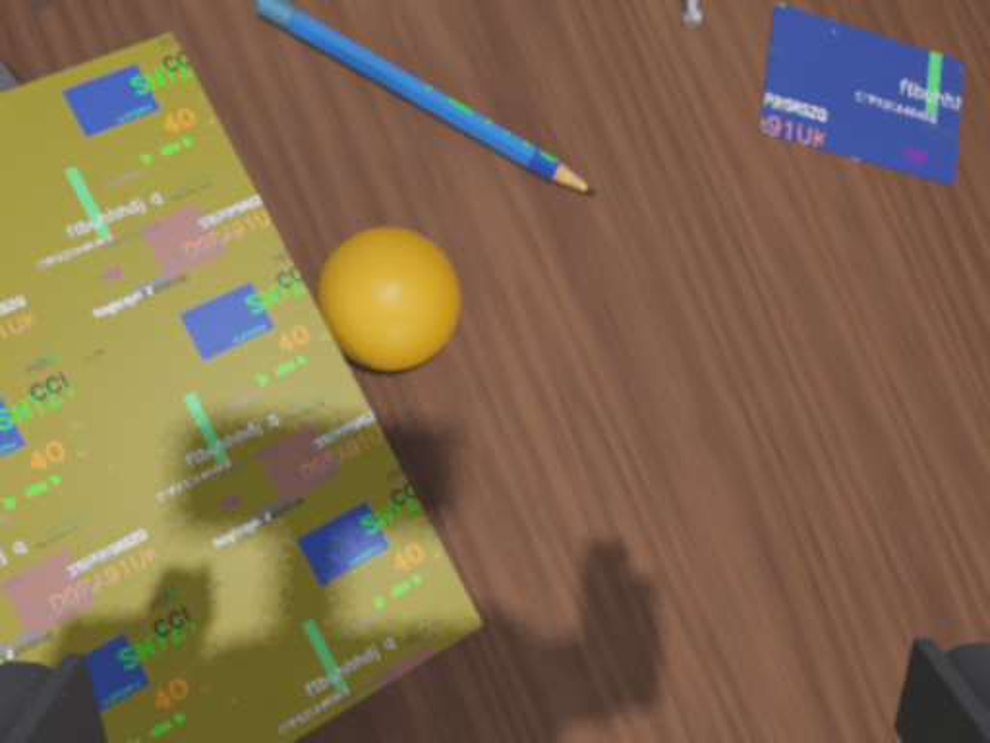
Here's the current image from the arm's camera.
fingertip-to-pencil near 418,91 distance - 8.4 inches.
required lateral move for pixel 238,666 - Left.
tool tip to the ball near 389,298 along axis - 5.2 inches.
